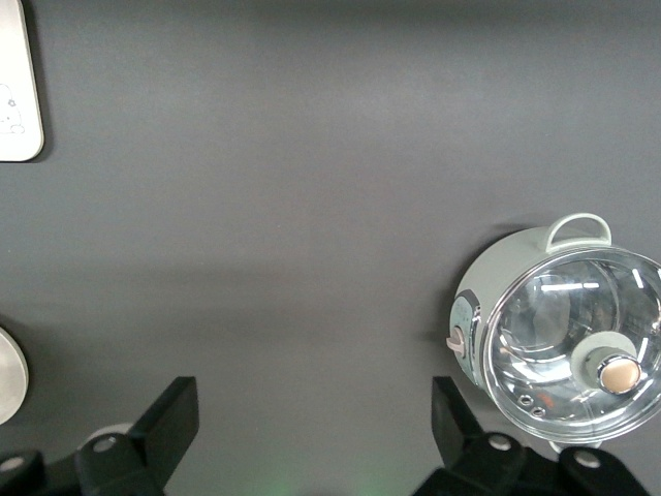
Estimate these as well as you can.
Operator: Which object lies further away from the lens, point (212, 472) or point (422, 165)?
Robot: point (212, 472)
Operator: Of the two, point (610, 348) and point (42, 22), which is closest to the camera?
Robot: point (610, 348)
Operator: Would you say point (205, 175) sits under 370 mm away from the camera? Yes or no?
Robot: no
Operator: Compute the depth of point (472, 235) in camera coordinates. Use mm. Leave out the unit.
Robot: 558
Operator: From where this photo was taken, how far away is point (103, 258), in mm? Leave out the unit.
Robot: 573
